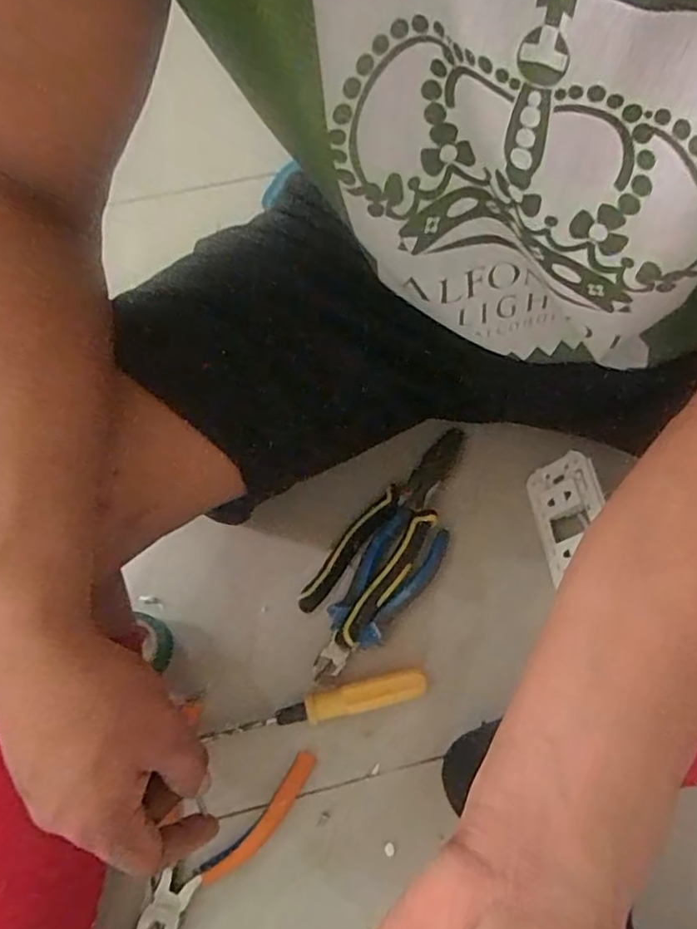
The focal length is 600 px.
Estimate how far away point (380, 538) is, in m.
0.491
